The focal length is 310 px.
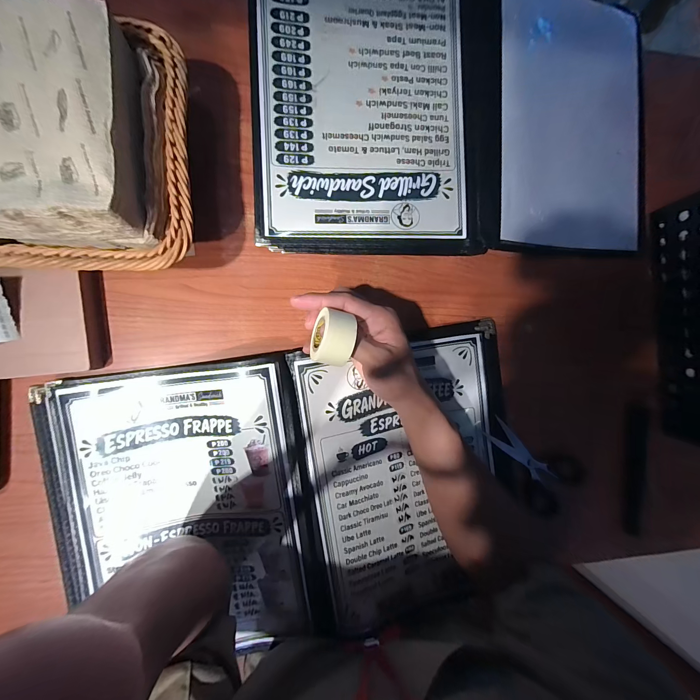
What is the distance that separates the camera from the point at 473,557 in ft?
1.002

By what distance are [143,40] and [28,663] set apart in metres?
0.379

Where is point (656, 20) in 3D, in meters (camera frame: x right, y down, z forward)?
(1.104, -1.189, 1.121)

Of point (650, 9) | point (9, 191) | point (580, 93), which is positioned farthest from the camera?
point (650, 9)

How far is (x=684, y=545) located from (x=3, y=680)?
0.635 meters

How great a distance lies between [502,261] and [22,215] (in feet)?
1.416

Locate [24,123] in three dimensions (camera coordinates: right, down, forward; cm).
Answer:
(-22.8, -15.8, 21.7)

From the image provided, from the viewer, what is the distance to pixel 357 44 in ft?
1.068

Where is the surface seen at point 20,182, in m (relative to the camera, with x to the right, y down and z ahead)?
(-0.229, -0.116, 0.216)

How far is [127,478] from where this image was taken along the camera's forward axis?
30.9 centimetres

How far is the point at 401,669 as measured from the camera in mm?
253

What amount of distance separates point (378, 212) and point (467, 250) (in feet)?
0.344

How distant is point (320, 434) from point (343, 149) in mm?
299

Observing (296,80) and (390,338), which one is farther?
(296,80)

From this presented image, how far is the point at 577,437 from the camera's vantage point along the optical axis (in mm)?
391

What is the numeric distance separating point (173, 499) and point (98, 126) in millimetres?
328

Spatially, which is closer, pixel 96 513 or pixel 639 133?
pixel 96 513

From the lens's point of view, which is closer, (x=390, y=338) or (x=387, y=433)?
(x=390, y=338)

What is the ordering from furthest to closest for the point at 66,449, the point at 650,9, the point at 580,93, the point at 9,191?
the point at 650,9
the point at 580,93
the point at 66,449
the point at 9,191

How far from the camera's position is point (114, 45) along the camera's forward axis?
0.223 m

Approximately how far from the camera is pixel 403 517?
13.72 inches

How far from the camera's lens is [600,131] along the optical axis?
38.0cm

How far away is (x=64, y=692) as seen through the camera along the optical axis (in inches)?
2.86
